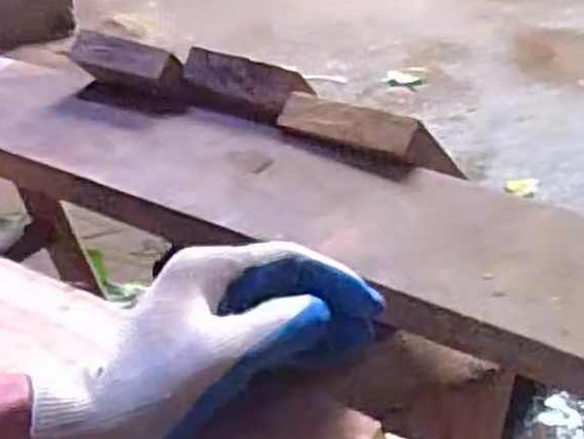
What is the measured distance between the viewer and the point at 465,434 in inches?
25.27

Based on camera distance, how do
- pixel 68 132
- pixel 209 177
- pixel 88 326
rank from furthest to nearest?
pixel 68 132 > pixel 209 177 > pixel 88 326

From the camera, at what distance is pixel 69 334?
0.472 m

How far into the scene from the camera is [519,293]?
520mm

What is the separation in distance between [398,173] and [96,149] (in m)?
0.269

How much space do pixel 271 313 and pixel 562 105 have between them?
1.642 metres

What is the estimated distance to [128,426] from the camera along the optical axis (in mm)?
341

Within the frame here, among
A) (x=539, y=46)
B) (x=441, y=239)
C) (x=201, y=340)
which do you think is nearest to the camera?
(x=201, y=340)

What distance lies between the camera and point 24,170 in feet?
2.380

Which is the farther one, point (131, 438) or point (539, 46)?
point (539, 46)

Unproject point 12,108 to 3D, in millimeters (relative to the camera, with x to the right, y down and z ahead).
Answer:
(-268, -108, 801)

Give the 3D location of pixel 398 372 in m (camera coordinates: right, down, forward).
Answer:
(0.081, 0.114, 0.616)

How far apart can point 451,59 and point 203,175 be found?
63.48 inches

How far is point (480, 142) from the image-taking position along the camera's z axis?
5.773 feet

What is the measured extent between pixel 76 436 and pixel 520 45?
2121 mm

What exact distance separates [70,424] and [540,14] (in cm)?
236.7

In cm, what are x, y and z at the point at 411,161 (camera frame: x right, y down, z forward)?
(9.8, -4.7, 65.3)

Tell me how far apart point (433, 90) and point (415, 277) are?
1.495 meters

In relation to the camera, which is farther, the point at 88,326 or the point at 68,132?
the point at 68,132

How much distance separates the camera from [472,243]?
57.1cm

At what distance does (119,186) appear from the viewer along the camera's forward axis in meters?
0.671

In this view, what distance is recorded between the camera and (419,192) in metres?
0.627

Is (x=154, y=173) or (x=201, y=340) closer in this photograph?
(x=201, y=340)
